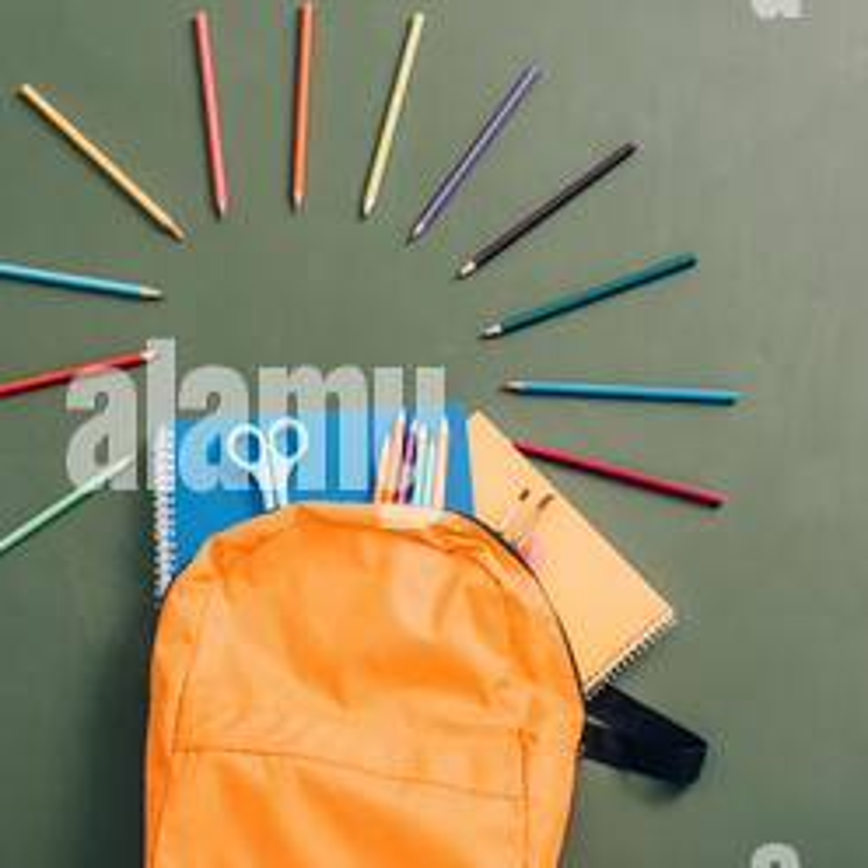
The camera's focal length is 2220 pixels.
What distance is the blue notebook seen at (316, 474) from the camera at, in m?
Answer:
1.639 meters
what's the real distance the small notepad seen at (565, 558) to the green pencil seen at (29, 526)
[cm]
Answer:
39.7 centimeters
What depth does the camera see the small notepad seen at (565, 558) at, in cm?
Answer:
162.9 centimeters
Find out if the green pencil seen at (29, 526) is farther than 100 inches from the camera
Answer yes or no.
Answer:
no
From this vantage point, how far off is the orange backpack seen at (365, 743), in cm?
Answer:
153.7 centimeters
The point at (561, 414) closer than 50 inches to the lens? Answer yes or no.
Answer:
no
